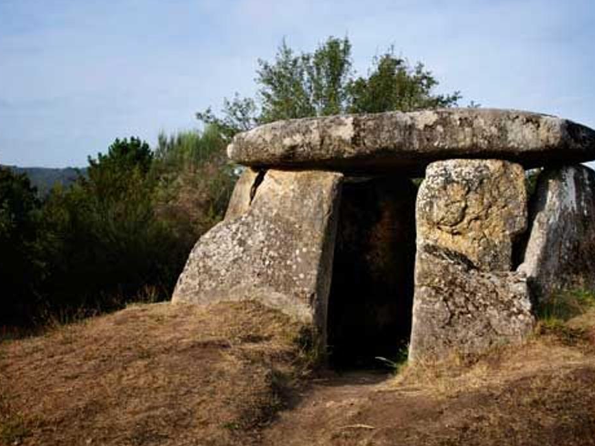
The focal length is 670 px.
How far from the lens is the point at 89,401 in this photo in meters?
4.76

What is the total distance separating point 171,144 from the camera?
765 inches

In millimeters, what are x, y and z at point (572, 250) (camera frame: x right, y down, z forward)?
(2673, 271, 6526)

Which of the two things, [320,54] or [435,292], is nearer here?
[435,292]

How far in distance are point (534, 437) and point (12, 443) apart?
10.4 ft

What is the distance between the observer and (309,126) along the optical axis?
687 centimetres

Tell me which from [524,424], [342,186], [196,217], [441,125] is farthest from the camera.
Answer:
[196,217]

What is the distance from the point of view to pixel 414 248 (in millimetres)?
8318

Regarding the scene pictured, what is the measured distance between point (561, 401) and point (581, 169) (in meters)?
3.28

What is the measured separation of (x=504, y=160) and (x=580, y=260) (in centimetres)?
122

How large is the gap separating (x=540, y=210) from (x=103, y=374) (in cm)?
435

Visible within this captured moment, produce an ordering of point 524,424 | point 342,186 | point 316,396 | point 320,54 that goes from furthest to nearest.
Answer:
point 320,54 → point 342,186 → point 316,396 → point 524,424

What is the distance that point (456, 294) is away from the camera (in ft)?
19.9

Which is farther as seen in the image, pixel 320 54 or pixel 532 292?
pixel 320 54

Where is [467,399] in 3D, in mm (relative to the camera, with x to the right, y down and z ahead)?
(1151, 1199, 4545)

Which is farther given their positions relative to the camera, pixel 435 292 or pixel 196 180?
pixel 196 180

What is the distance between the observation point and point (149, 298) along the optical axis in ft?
27.4

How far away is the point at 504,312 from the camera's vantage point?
5873mm

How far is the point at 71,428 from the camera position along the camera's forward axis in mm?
4378

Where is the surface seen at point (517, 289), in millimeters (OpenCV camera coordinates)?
(1963, 594, 5978)

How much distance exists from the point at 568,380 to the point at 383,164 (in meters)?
3.33

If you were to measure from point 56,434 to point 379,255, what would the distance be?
4.75 metres

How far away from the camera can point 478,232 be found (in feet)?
21.6
